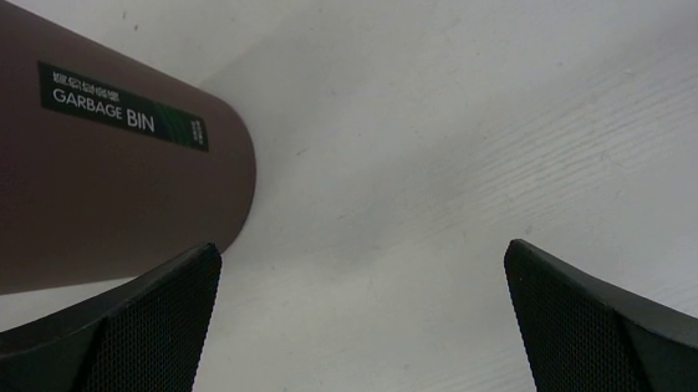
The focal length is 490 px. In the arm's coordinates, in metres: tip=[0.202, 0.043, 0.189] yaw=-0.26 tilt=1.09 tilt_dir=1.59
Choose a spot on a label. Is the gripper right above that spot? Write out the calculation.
Label: pixel (71, 93)
Going straight down, the gripper lands at: (502, 249)
Gap right in the image ≈ -0.183 m
Gap up in the image ≈ 0.082 m
Image right, in the arm's axes = (cos(yaw), sin(yaw)) = (cos(-0.26), sin(-0.26)) = (0.966, -0.257)
Image up, in the arm's axes = (-sin(yaw), cos(yaw)) = (0.257, 0.966)
Move = gap right × image right + gap up × image up = -0.183 × (0.966, -0.257) + 0.082 × (0.257, 0.966) = (-0.156, 0.126) m
Target = tip + move = (0.202, 0.043) + (-0.156, 0.126) = (0.046, 0.169) m
Distance to move = √((-0.156)² + 0.126²) = 0.201 m
Lined up (within 0.02 m)? 0.201 ≥ 0.02, so no
